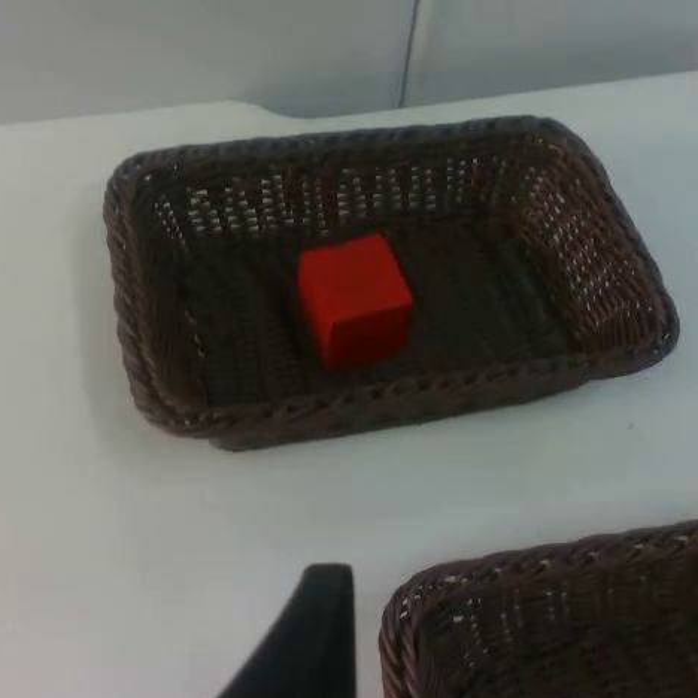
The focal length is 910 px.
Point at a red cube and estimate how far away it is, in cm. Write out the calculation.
Pixel: (354, 291)
Opposite edges: (343, 244), (371, 362)
Size in pixels = sqrt((371 - 343)^2 + (362 - 244)^2) = 121 px
Physical size ≈ 6.8 cm
Depth = focal length * physical size / size in pixels = 910 * 6.8 / 121 = 51.1 cm
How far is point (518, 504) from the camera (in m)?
0.503
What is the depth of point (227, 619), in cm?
45.1
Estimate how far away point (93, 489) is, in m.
0.482
